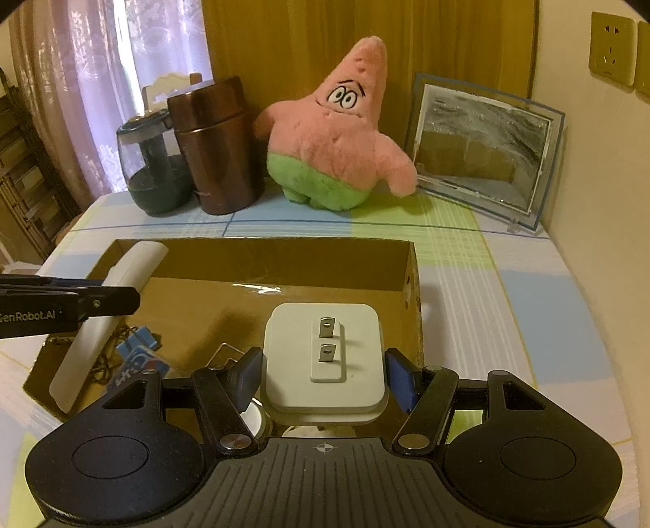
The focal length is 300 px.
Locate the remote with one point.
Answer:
(109, 321)

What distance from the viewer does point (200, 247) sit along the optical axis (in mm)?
294

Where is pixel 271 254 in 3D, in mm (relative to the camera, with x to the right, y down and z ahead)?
(-51, -25, 287)

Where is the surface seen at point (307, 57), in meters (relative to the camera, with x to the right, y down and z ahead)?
(-0.024, -0.318, 0.350)

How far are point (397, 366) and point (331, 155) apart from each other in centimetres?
28.3

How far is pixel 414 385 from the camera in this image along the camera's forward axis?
0.303 feet

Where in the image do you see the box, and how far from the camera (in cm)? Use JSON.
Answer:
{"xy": [259, 260], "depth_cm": 29.5}

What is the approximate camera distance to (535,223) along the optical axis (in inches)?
13.15

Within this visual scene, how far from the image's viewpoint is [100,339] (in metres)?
0.156

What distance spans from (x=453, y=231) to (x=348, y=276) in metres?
0.168

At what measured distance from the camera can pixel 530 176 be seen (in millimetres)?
316

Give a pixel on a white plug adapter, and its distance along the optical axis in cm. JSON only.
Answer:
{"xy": [322, 358], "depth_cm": 11.8}

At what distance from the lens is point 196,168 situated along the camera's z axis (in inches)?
15.13

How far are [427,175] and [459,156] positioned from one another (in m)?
0.058

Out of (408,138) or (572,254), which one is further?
(408,138)

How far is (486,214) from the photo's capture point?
1.244 feet

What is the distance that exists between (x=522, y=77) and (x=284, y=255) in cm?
45.1

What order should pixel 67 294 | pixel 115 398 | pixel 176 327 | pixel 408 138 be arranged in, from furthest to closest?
pixel 408 138 → pixel 176 327 → pixel 67 294 → pixel 115 398

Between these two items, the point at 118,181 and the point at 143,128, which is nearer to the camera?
the point at 143,128

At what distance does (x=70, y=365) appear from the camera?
138 mm
